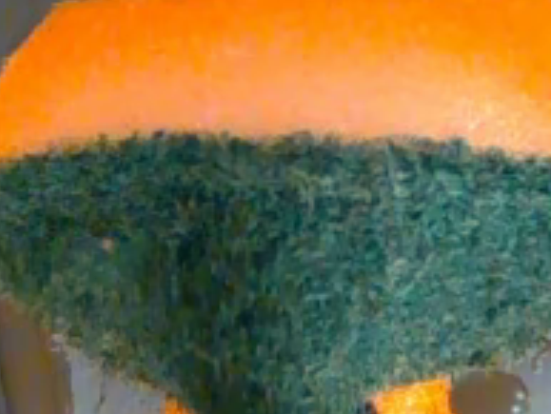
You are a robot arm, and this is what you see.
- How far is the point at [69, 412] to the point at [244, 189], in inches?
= 7.5
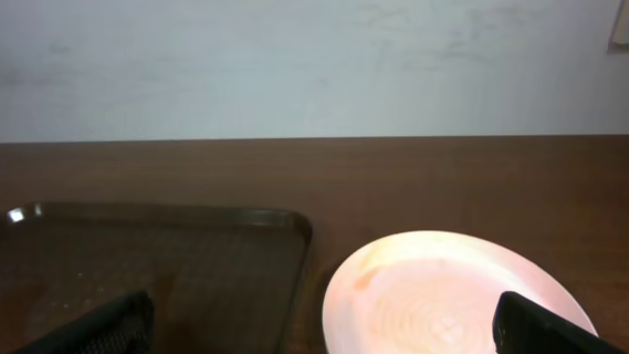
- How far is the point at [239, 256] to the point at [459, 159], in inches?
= 13.7
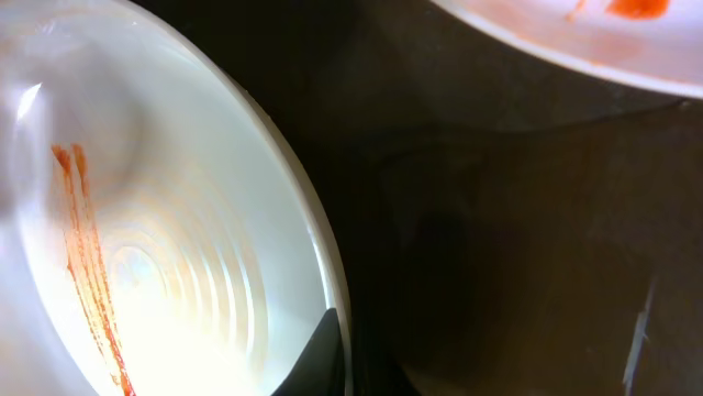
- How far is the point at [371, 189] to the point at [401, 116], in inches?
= 0.8
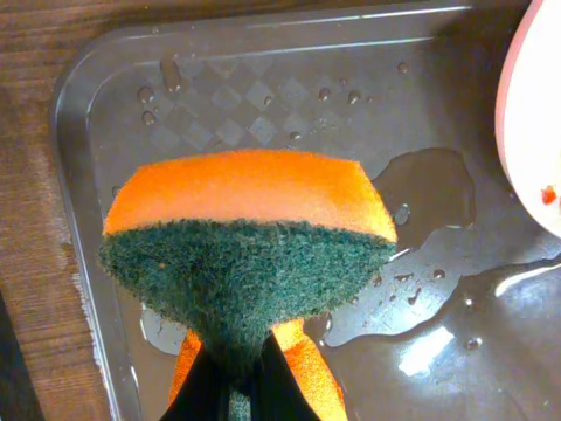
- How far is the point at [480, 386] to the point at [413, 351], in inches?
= 2.4
